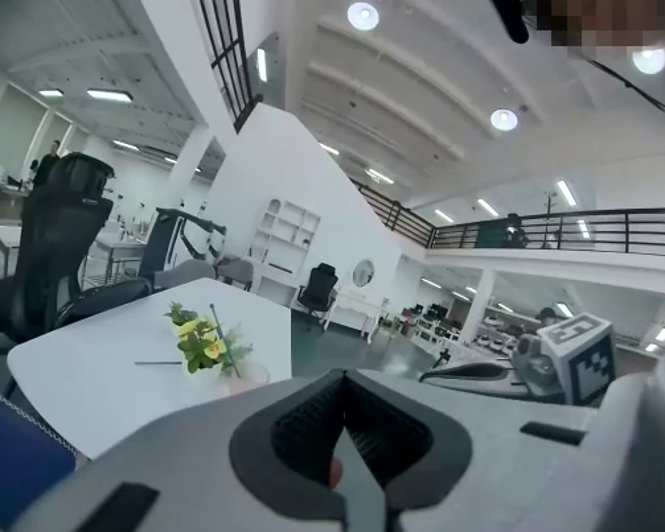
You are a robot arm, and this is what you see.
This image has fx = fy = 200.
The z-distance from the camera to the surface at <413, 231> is nineteen feet.
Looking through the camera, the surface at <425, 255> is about nineteen feet away.
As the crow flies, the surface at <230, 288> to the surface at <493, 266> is sixteen feet.
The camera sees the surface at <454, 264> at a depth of sixteen feet.
